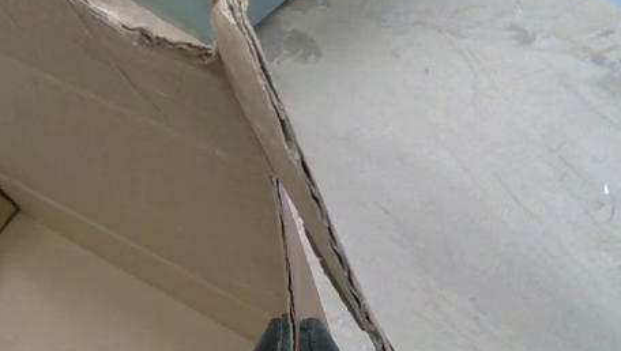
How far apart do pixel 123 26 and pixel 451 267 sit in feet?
0.950

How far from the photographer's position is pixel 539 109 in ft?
1.344

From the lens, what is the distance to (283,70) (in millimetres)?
447

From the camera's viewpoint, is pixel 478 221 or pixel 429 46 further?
pixel 429 46

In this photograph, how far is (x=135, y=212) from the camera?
0.227 meters

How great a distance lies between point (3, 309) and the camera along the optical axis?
0.366 meters

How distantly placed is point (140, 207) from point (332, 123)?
224 millimetres

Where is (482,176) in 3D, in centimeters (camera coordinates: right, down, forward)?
(11.2, 0.1, 38.7)

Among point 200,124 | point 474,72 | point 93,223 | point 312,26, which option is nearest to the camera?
point 200,124

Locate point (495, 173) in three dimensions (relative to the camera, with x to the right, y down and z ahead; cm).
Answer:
(12.0, -0.1, 38.8)

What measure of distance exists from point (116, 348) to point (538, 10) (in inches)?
15.13

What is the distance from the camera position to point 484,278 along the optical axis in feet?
1.154

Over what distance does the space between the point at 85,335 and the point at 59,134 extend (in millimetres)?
208

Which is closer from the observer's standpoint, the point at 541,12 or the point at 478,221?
the point at 478,221

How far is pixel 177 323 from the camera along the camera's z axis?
1.156ft

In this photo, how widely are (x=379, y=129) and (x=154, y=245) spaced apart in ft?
0.653

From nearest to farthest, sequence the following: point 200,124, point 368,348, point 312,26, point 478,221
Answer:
point 200,124, point 368,348, point 478,221, point 312,26

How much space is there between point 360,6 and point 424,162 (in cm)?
15.1

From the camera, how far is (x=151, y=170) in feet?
0.557

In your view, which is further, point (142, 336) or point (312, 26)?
point (312, 26)

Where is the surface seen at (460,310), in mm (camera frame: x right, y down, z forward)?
(88, 79, 343)

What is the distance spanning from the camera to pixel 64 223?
0.348m

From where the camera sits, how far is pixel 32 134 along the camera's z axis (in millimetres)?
205
